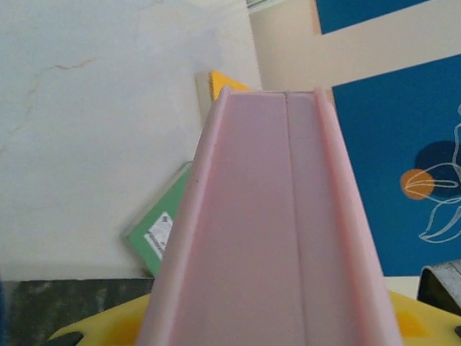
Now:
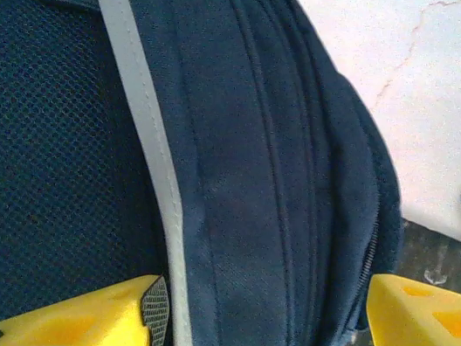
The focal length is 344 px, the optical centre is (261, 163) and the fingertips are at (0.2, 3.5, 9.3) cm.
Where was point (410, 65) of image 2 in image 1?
[31, 127]
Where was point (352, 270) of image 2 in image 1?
out of view
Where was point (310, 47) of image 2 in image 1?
out of view
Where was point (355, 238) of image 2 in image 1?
out of view
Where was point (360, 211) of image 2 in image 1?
out of view
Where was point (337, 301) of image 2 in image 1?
out of view
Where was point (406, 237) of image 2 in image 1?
[51, 297]
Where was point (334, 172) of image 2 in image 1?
out of view
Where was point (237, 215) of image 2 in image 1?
out of view
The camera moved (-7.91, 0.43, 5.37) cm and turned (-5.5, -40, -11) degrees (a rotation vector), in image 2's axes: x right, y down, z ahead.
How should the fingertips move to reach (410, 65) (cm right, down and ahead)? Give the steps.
Same point in image 1: (31, 127)
Lens distortion: small
With the camera's turn undone = (31, 127) rotated by (5.5, 40, 11) degrees = (308, 85)
Parallax in x = 308 - 410 = -102 px
Pixels from centre = 308 - 261 = 47 px
Depth = (focal length × move right - pixels from centre × move ahead) / parallax = (344 × (-7.91) - 47 × 5.37) / (-102) = (-2721.04 - 252.39) / (-102) = -2973.43 / (-102) = 29.2 cm
Right of the camera = (x - centre x) × depth / focal length = (410 - 261) × 29.2 / 344 = 12.6 cm
Down from the camera = (y - centre y) × depth / focal length = (65 - 163) × 29.2 / 344 = -8.3 cm
From the fingertips = (right, down, depth) - fingertips = (12.6, -8.3, 29.2) - (0.2, 3.5, 9.3) = (12.4, -11.8, 19.9) cm
Between the fingers? no
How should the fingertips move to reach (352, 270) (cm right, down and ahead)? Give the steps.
Same point in image 1: out of view, so can't triangulate
Estimated depth ≈ 17.6 cm
Right of the camera = (x - centre x) × depth / focal length = (352 - 261) × 17.6 / 344 = 4.7 cm
Down from the camera = (y - centre y) × depth / focal length = (270 - 163) × 17.6 / 344 = 5.5 cm
From the fingertips = (right, down, depth) - fingertips = (4.7, 5.5, 17.6) - (0.2, 3.5, 9.3) = (4.5, 2.0, 8.3) cm
Between the fingers? no
